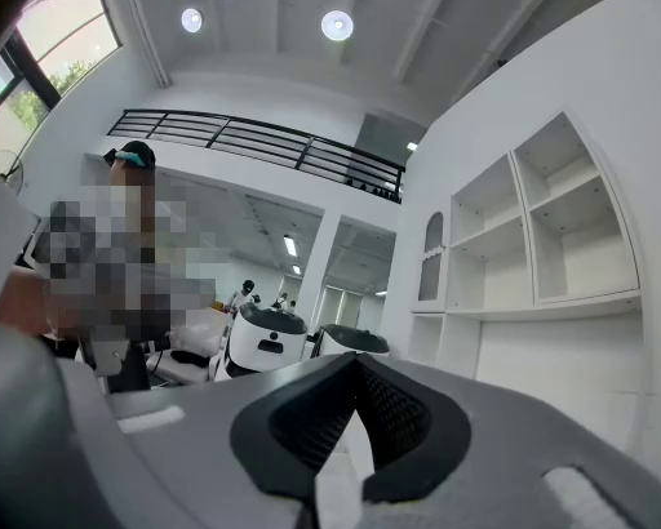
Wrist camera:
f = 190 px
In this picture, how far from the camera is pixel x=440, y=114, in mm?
Roughly 3089 millimeters
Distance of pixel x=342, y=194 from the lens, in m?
Roughly 2.344 meters
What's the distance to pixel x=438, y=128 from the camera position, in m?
Roughly 1.757 meters
